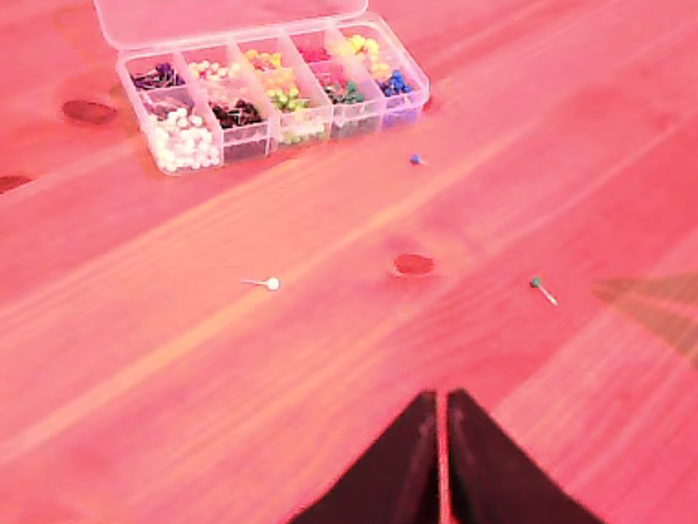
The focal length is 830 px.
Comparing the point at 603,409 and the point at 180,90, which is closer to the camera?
the point at 603,409

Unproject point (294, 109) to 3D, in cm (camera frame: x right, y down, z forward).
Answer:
(-2.4, -6.7, 36.5)

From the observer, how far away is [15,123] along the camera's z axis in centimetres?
34.8

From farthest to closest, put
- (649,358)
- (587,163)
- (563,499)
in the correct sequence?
(587,163) > (649,358) > (563,499)

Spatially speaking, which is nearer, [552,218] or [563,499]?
[563,499]

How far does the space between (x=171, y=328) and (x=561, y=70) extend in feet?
0.815

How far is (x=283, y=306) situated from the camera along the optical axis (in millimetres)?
307

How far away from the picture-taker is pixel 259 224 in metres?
0.331

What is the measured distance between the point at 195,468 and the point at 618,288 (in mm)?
180

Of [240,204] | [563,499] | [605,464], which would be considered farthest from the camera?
[240,204]

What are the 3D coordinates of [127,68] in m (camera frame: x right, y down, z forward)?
(-0.094, -0.083, 0.361)

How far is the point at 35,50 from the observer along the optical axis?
0.378 m

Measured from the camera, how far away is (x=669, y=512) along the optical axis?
0.897 feet

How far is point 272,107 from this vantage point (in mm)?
355

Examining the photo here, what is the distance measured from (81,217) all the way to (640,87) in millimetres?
284

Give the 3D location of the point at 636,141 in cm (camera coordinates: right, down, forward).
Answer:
(14.1, -5.9, 39.5)

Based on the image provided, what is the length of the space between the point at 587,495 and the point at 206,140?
0.199 meters

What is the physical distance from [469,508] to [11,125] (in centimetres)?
30.2

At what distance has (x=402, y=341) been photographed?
0.996 feet

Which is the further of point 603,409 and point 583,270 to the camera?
point 583,270

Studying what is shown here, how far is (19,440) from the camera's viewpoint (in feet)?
0.867

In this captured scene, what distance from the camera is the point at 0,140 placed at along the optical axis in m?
0.342

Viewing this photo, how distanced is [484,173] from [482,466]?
0.905ft
